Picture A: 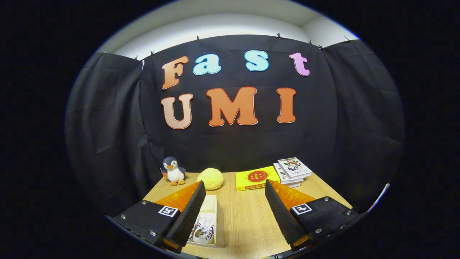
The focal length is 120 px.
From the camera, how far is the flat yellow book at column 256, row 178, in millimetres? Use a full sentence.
The flat yellow book at column 256, row 178 has a depth from the camera of 647mm.

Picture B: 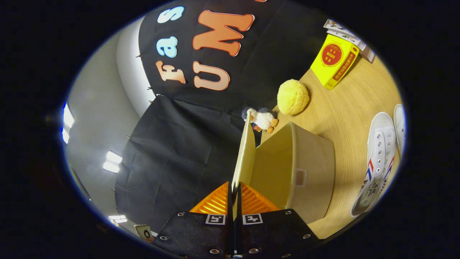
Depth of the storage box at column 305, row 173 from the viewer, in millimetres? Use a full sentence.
Along the camera's viewing axis, the storage box at column 305, row 173 is 183mm out.

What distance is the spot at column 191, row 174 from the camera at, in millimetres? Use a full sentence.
The spot at column 191, row 174 lies at roughly 932mm from the camera.

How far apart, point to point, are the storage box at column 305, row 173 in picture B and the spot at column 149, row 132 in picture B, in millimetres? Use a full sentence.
The estimated distance from the spot at column 149, row 132 in picture B to the storage box at column 305, row 173 in picture B is 1338mm.

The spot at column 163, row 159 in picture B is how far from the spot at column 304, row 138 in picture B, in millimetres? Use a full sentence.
The actual distance between the spot at column 304, row 138 in picture B and the spot at column 163, row 159 in picture B is close to 1117mm.

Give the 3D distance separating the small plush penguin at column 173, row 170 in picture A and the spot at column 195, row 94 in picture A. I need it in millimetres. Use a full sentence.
Between the small plush penguin at column 173, row 170 in picture A and the spot at column 195, row 94 in picture A, the distance is 652mm.

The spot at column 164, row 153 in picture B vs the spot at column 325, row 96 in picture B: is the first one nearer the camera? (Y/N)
N

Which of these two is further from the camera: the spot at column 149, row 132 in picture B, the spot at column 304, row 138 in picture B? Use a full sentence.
Comparing the spot at column 304, row 138 in picture B and the spot at column 149, row 132 in picture B, the more distant object is the spot at column 149, row 132 in picture B.

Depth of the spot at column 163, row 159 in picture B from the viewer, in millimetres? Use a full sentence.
In camera coordinates, the spot at column 163, row 159 in picture B has a depth of 940mm.

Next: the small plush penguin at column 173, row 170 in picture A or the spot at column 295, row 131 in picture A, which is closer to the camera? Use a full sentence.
From the camera's viewpoint, the closer of the small plush penguin at column 173, row 170 in picture A and the spot at column 295, row 131 in picture A is the small plush penguin at column 173, row 170 in picture A.

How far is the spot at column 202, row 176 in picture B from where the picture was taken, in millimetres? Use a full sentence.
The distance between the lens and the spot at column 202, row 176 in picture B is 941mm.

